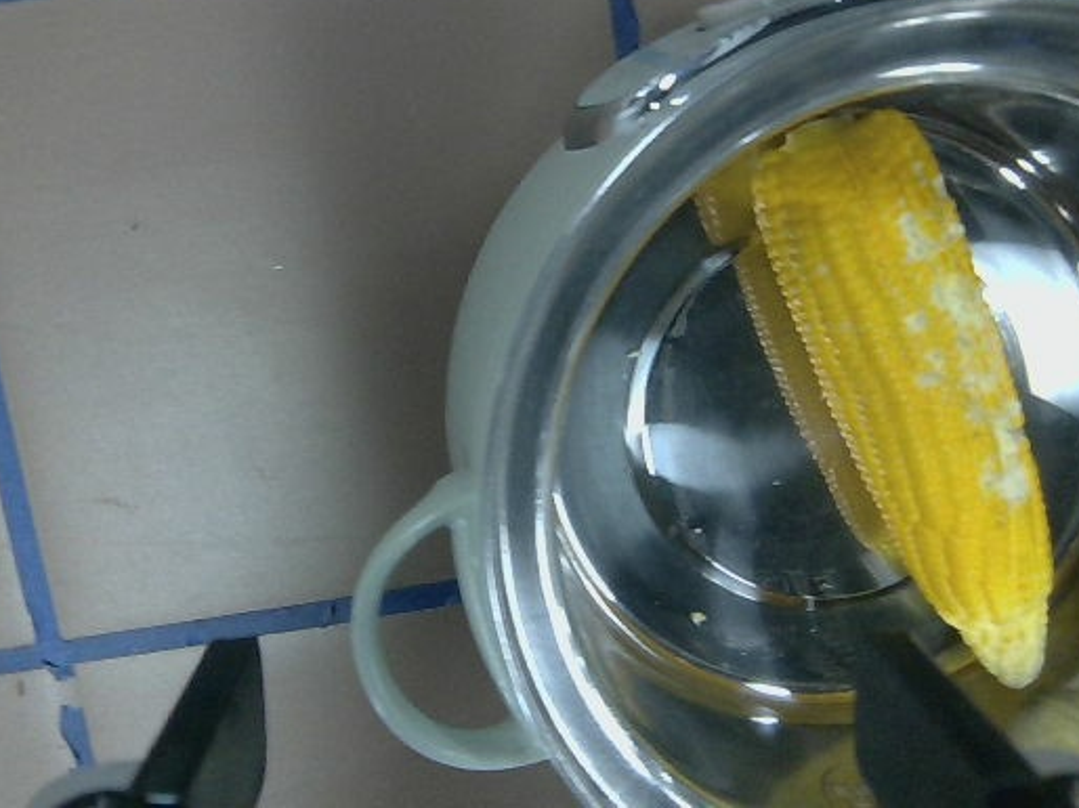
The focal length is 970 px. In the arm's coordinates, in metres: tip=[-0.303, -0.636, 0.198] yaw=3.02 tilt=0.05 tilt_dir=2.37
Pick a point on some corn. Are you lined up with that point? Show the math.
Corn: at (859, 229)
Where the gripper would land: (515, 502)
Offset right in the image ~ 0.100 m
Offset up in the image ~ 0.063 m
Image right, in the arm's axes = (cos(yaw), sin(yaw)) = (cos(3.02), sin(3.02)) = (-0.993, 0.121)
Image up, in the arm's axes = (-sin(yaw), cos(yaw)) = (-0.121, -0.993)
Move = offset right * image right + offset up * image up = 0.100 * (-0.993, 0.121) + 0.063 * (-0.121, -0.993) = (-0.107, -0.050) m
Goal = tip + move = (-0.303, -0.636) + (-0.107, -0.050) = (-0.410, -0.686) m
Length of the move = sqrt((-0.107)**2 + (-0.050)**2) = 0.118 m
Lined up (within 0.02 m)? 0.118 >= 0.02, so no
